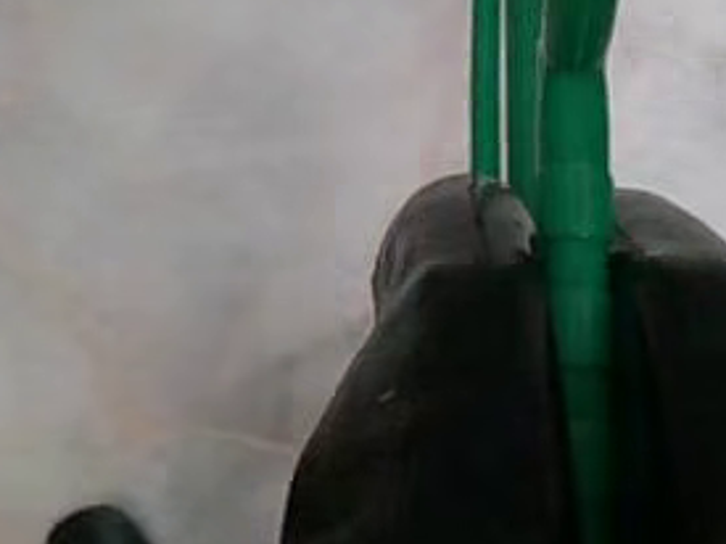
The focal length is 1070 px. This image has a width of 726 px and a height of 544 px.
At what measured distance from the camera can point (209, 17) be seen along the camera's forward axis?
0.668 m

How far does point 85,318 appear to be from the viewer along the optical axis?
66.4cm

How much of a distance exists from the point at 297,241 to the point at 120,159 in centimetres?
12.4

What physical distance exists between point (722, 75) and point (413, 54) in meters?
0.185

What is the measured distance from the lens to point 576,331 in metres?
0.071

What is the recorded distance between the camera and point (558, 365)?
67 millimetres

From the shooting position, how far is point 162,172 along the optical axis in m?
0.663

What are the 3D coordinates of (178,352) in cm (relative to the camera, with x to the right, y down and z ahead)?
(-11.0, 4.8, 65.3)

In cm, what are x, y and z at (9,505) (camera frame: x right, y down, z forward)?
(-21.2, 14.0, 66.2)

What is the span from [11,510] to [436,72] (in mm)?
367

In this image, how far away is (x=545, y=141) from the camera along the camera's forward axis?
0.255 ft

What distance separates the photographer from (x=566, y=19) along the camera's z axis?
0.076 meters

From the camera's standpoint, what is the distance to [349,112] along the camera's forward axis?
647 mm

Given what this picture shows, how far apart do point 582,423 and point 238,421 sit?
1.930 ft

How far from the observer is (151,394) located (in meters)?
0.654

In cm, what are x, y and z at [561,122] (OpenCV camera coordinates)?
(1.5, -1.1, 7.7)

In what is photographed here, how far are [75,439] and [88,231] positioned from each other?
0.126m
